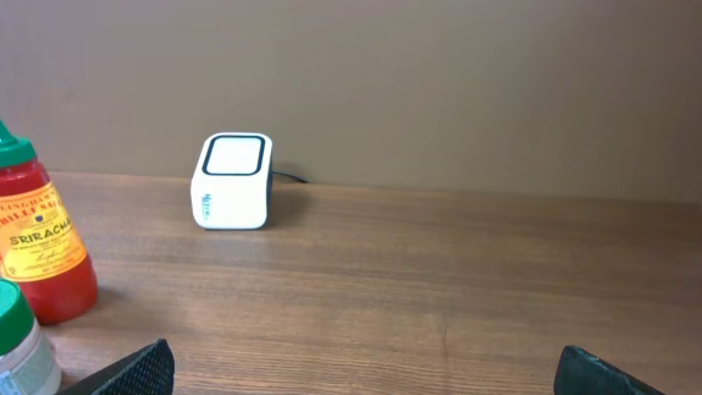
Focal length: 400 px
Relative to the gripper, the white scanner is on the left.
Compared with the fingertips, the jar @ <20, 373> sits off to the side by 21.6 cm to the left.
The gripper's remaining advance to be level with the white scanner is 38.4 cm.
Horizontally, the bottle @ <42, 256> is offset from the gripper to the left.
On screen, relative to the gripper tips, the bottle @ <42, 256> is higher.
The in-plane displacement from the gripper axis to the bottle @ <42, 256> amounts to 25.7 cm to the left and 8.5 cm down.
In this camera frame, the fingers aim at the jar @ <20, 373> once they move down.
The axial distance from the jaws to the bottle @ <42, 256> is 19.6 cm.
